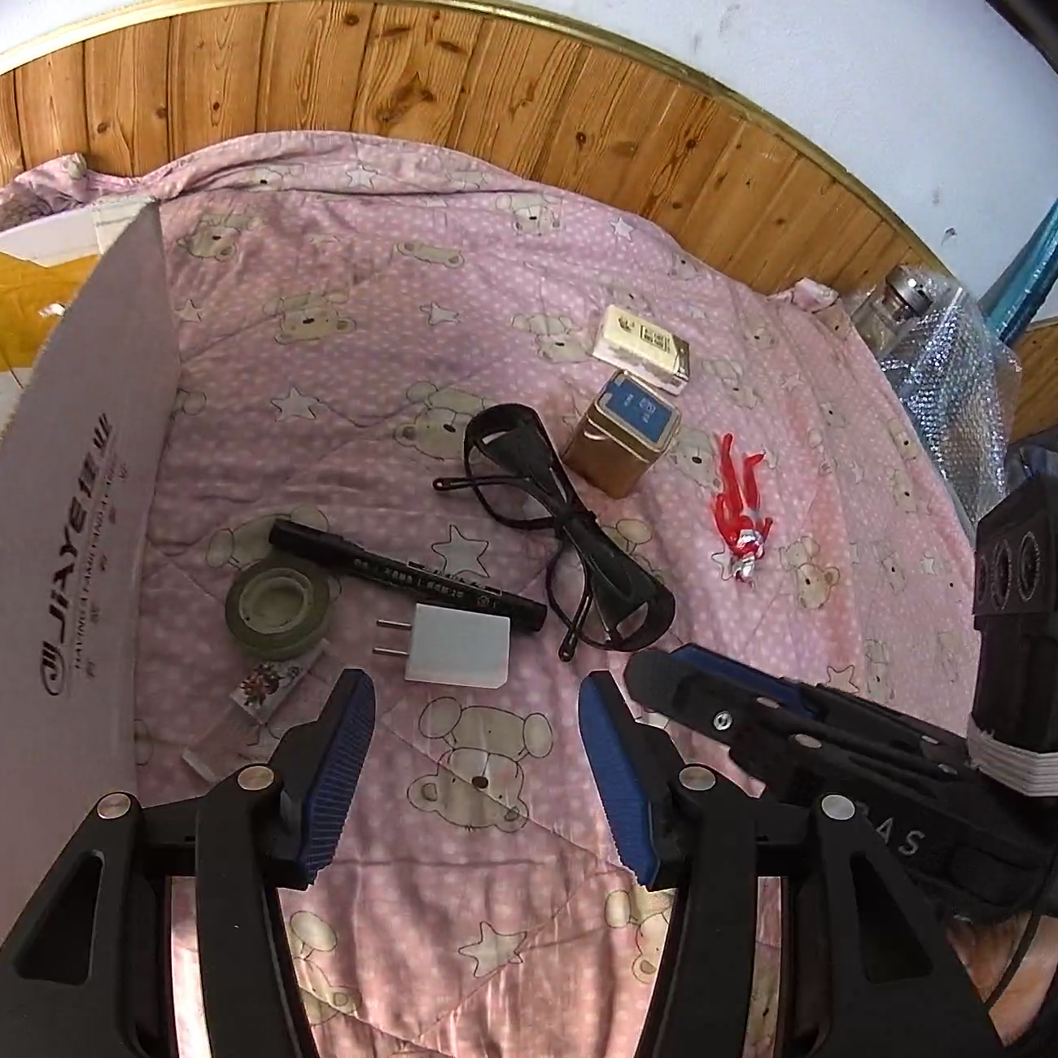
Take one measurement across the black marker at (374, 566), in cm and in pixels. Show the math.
True span: about 13.5 cm
Opposite edges: (270, 532), (544, 623)
Span in pixels = sqrt((544 - 270)^2 + (623 - 532)^2) = 289 px
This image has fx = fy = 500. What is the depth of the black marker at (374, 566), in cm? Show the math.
Distance from the camera = focal length * true span / span in pixels = 500 * 13.5 / 289 = 23.4 cm
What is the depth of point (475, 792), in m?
0.199
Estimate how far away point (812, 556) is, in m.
0.320
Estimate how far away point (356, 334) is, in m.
0.299
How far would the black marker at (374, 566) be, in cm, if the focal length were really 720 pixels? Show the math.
Distance from the camera = focal length * true span / span in pixels = 720 * 13.5 / 289 = 33.6 cm
